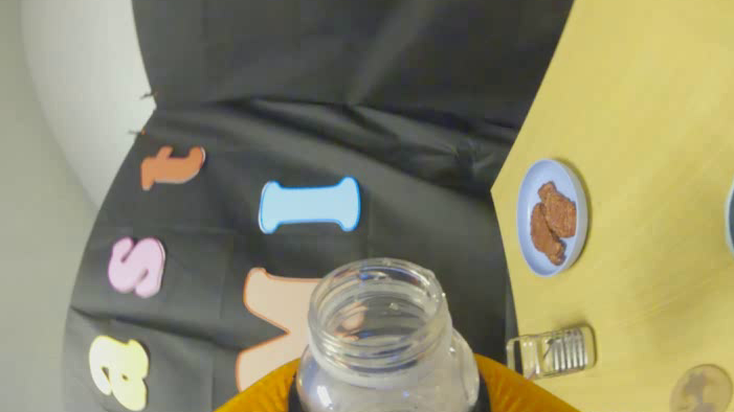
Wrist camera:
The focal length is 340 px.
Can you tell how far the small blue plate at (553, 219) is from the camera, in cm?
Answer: It's about 46.4 cm away.
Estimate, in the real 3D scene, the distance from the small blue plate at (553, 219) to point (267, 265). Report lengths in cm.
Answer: Roughly 63.4 cm.
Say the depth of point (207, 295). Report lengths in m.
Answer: 0.752 m.
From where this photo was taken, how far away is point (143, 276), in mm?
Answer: About 794 mm.
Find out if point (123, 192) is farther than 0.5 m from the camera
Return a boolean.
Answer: True
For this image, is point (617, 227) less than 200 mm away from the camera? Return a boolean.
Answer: False
